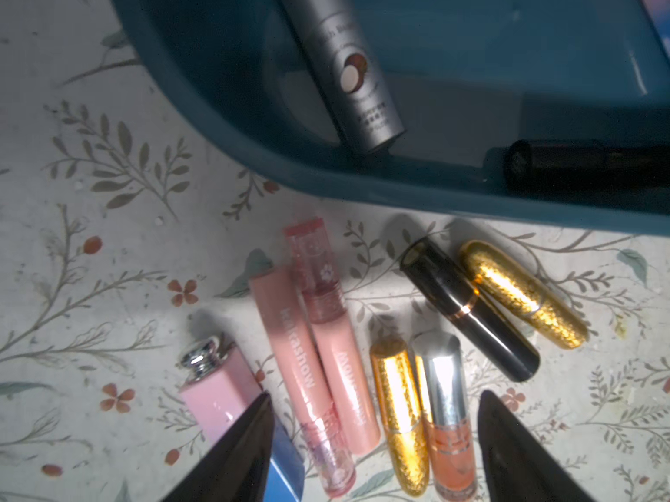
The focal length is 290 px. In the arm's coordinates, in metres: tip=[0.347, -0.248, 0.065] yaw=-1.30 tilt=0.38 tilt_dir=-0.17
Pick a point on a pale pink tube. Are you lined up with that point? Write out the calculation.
Pale pink tube: at (317, 276)
Spot straight below the gripper: (360, 352)
Offset right in the image ~ -0.018 m
Offset up in the image ~ 0.034 m
Image right, in the arm's axes = (cos(yaw), sin(yaw)) = (cos(-1.30), sin(-1.30)) = (0.267, -0.964)
Image up, in the arm's axes = (-sin(yaw), cos(yaw)) = (0.964, 0.267)
Move = offset right * image right + offset up * image up = -0.018 * (0.267, -0.964) + 0.034 * (0.964, 0.267) = (0.028, 0.026) m
Goal = tip + move = (0.347, -0.248) + (0.028, 0.026) = (0.375, -0.222) m
Distance to move = sqrt(0.028**2 + 0.026**2) = 0.038 m
Lined up (within 0.02 m)? 0.038 >= 0.02, so no
